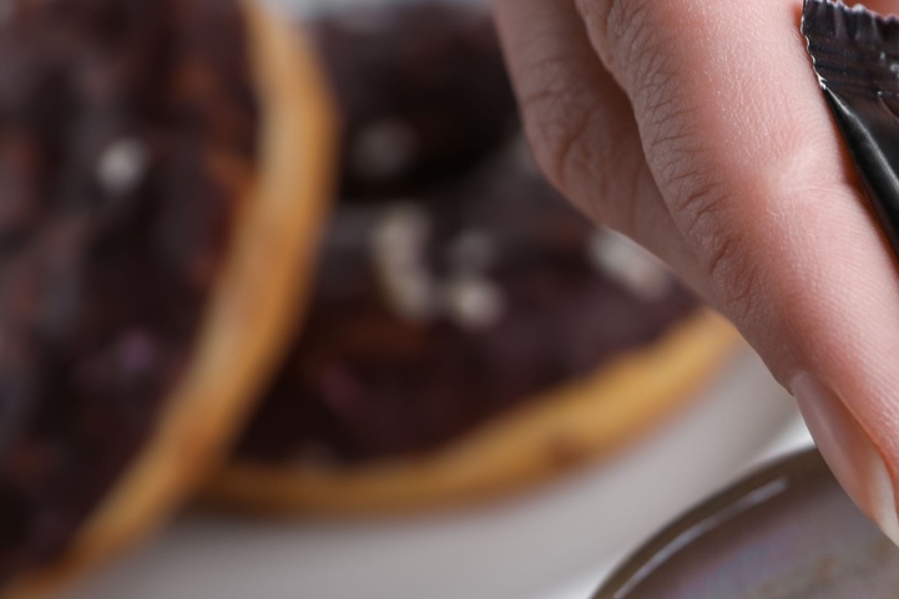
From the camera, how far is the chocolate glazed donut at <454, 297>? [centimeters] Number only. 28.6
